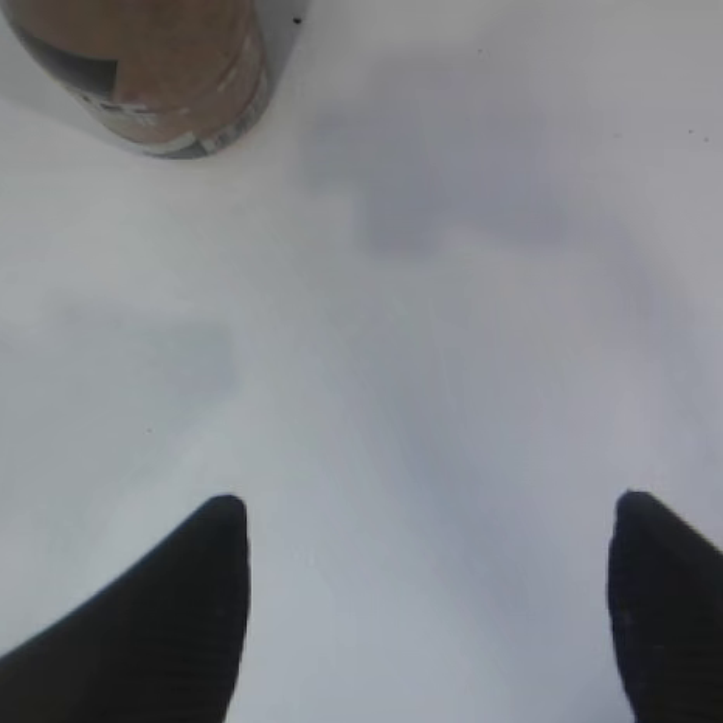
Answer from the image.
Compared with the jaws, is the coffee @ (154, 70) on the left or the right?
For the coffee @ (154, 70), it's left.
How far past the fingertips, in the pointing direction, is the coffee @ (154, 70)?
0.090 meters forward.
